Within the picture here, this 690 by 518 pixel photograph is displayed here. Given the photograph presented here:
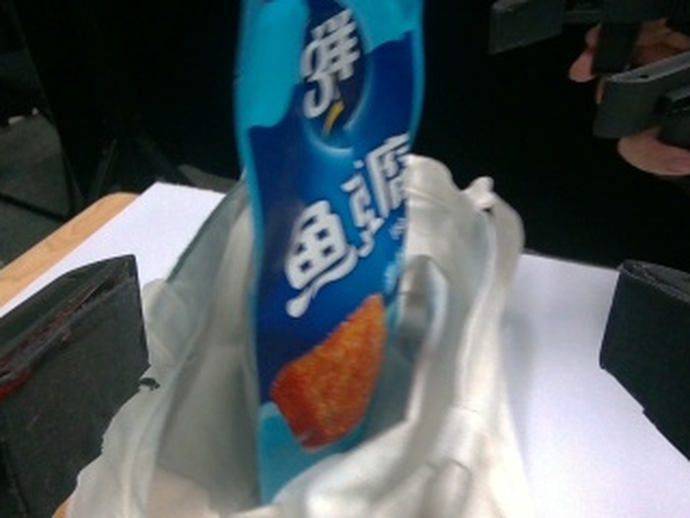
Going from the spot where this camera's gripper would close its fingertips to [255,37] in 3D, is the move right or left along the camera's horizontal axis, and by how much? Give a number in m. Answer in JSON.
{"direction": "left", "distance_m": 0.028}

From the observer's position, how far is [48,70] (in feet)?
3.76

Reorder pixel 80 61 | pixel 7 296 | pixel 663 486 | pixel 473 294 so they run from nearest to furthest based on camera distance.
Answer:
pixel 473 294, pixel 663 486, pixel 7 296, pixel 80 61

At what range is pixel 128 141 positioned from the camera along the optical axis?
4.362 feet

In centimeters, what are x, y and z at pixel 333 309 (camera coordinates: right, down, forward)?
(-0.5, 2.1, 19.7)

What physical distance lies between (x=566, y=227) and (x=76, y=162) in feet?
4.28

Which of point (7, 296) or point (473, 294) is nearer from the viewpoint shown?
point (473, 294)

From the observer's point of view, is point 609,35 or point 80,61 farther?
point 80,61

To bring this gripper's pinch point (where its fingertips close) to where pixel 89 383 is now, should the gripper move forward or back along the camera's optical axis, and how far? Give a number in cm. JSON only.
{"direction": "back", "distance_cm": 4.6}

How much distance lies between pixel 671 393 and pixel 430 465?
0.08 m

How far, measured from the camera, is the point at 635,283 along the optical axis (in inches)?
3.24

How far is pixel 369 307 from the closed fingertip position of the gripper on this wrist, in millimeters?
109

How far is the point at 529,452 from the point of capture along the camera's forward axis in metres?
0.27

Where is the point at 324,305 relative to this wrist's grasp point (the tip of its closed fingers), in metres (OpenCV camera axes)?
(-0.014, 0.011, 0.079)

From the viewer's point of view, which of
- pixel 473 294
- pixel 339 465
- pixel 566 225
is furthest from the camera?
pixel 566 225

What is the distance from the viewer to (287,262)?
172 mm

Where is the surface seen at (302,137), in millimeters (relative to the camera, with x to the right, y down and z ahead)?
(-15, -43, 165)

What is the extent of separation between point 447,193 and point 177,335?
0.694ft

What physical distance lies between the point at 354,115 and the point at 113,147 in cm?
132.6

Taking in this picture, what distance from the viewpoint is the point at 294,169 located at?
0.16m

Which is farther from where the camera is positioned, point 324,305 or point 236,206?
point 236,206

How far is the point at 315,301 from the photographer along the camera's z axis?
0.19 m

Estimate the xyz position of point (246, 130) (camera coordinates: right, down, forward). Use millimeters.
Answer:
(-24, -32, 115)

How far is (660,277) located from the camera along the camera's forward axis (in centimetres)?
8.1

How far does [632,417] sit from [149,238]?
398mm

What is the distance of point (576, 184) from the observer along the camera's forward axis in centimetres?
97.9

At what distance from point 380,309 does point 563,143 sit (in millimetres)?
829
